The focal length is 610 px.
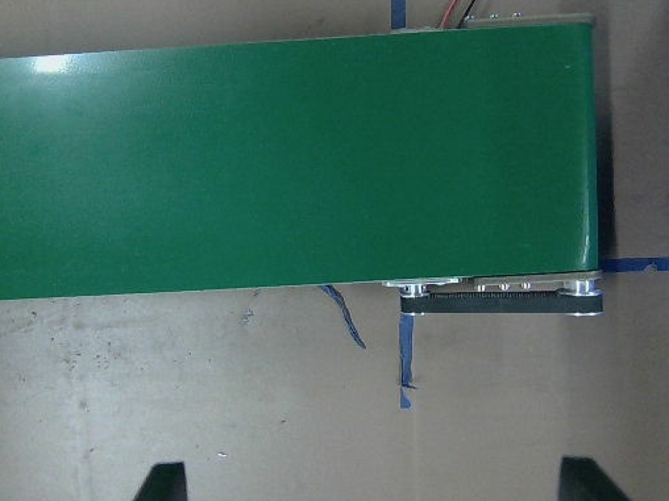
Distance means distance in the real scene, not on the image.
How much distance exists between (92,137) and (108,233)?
6.0cm

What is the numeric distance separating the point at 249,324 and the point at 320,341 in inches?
2.15

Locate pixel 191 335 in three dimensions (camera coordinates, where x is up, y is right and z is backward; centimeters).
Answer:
(-6.4, -10.7, -45.7)

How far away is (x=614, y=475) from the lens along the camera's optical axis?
0.462 metres

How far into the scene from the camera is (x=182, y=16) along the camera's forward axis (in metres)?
0.440

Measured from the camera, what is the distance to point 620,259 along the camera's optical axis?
1.475ft

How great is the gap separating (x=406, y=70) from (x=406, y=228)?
0.095 meters

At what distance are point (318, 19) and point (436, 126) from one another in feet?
0.440

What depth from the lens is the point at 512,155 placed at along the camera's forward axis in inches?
14.73

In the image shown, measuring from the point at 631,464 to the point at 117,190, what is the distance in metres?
0.417

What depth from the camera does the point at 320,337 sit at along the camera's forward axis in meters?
0.456

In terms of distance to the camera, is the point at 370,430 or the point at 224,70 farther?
the point at 370,430

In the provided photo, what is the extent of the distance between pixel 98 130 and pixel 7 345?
0.196 meters

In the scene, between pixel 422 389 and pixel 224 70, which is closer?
pixel 224 70

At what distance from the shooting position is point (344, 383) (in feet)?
1.504

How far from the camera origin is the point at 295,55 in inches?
14.56

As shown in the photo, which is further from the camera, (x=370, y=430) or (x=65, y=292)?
(x=370, y=430)

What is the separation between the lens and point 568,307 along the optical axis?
37.8 centimetres

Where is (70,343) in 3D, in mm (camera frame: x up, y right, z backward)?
(-70, -199, -457)

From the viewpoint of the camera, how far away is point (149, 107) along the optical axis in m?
0.373

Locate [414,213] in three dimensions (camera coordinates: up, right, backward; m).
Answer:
(0.023, 0.049, -0.376)
